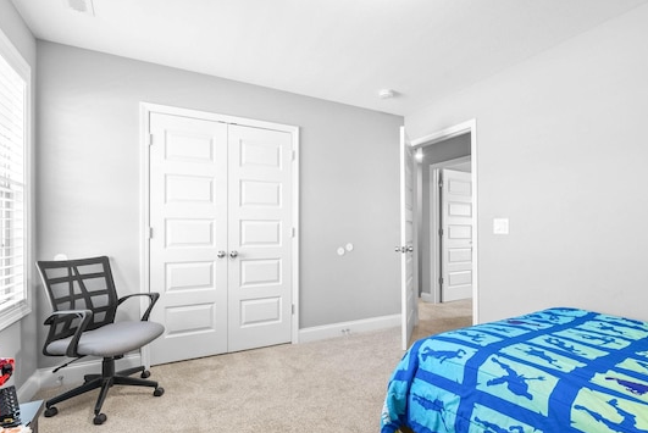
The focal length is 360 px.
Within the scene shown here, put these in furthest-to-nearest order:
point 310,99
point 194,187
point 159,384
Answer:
point 310,99, point 194,187, point 159,384

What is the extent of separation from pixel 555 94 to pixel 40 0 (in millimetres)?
3528

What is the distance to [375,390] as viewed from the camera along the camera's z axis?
248 cm

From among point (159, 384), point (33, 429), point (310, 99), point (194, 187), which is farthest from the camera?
point (310, 99)

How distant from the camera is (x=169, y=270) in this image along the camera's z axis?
3028mm

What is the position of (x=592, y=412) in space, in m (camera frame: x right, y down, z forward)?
(0.87, 0.63, 1.13)

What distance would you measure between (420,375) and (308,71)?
8.46 feet

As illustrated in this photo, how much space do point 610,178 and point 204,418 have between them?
9.90 feet

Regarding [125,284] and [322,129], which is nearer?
[125,284]

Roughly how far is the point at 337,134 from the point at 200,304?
221 centimetres

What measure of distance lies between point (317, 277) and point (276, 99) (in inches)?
72.8

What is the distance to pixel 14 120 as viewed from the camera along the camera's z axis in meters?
2.35

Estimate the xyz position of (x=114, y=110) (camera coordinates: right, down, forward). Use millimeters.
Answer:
(-1675, -843, 2889)

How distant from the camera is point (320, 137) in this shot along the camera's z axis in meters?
3.81

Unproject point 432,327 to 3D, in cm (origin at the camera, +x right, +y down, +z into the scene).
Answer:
(128, 131, 415)

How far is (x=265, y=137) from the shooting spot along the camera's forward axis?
3.49m

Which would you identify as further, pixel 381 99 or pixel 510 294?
pixel 381 99

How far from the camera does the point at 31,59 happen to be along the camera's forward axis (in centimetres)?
257

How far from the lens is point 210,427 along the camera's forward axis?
6.66ft

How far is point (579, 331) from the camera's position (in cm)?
189

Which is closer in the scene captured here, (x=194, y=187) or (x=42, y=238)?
(x=42, y=238)

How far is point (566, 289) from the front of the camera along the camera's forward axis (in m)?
2.58

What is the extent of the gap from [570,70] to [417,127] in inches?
64.1
